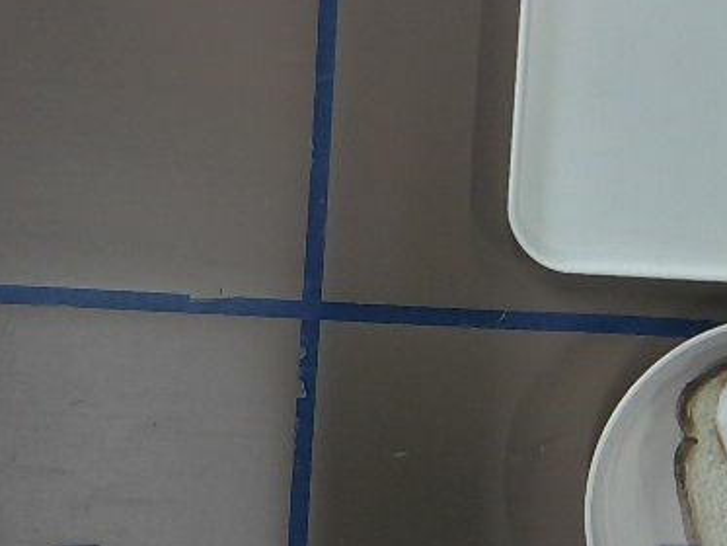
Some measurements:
Along the viewing direction, how far away is point column 451, row 236 (cm)? -> 47.9 cm
Camera-to-point column 121, row 166 range (cm)? -> 46.4 cm
Give me the direct distance from point column 271, row 121 to point column 127, row 441. (in cm) -> 18.4 cm
